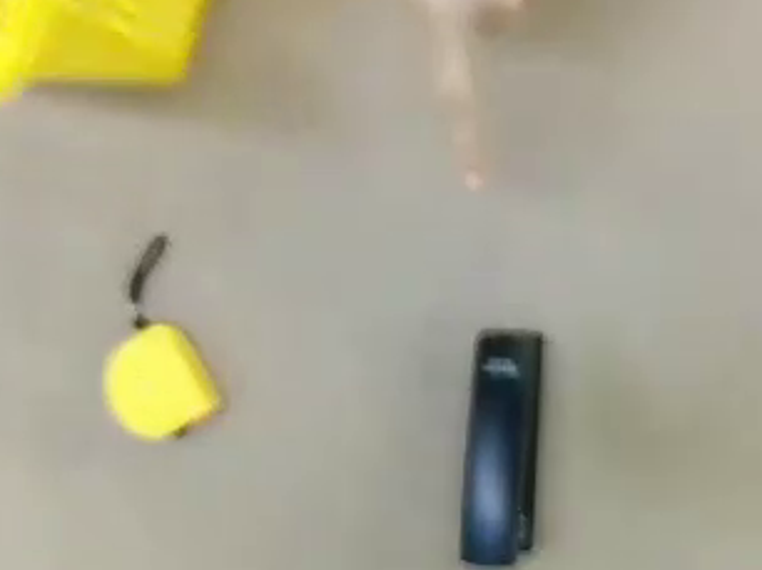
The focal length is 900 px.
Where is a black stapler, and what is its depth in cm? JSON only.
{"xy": [496, 449], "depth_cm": 42.7}
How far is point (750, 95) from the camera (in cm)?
42.1
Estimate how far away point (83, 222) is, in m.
0.522
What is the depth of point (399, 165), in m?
0.470
